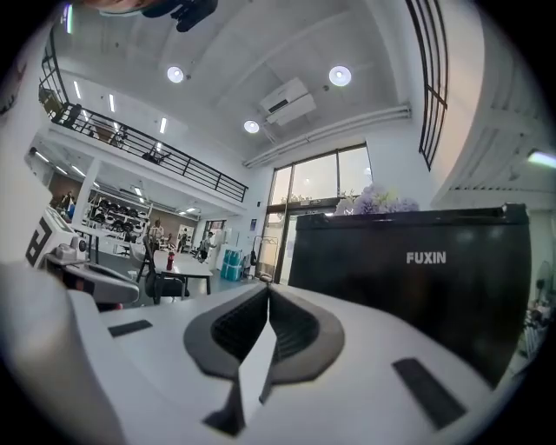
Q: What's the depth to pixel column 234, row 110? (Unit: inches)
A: 159.7 in
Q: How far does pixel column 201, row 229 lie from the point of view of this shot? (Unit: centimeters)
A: 701.5 cm
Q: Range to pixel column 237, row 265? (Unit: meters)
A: 3.846 m
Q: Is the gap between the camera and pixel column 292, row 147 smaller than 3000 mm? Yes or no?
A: No
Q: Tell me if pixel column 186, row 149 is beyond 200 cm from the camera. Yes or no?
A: Yes
